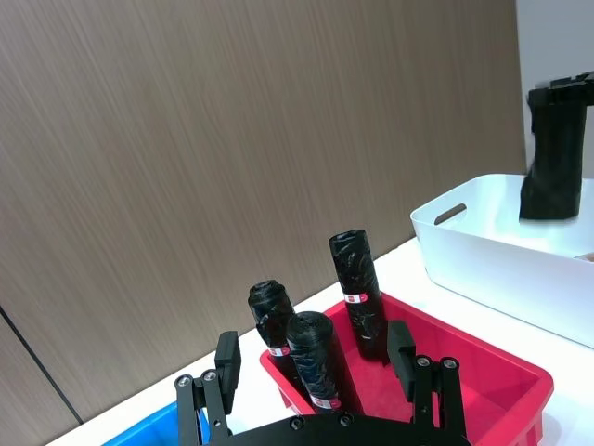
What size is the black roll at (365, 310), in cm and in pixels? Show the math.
True span ≈ 16.3 cm
Edge pixels: (346, 232), (377, 358)
Span in pixels = sqrt((377 - 346)^2 + (358 - 232)^2) = 130 px
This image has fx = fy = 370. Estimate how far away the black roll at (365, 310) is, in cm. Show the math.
Distance from the camera = focal length * true span / span in pixels = 370 * 16.3 / 130 = 46.4 cm
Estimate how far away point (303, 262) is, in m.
0.633
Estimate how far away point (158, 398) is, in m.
0.523
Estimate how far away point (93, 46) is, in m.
0.443
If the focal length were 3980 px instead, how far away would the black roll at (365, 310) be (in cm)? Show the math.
Distance from the camera = focal length * true span / span in pixels = 3980 * 16.3 / 130 = 499.0 cm
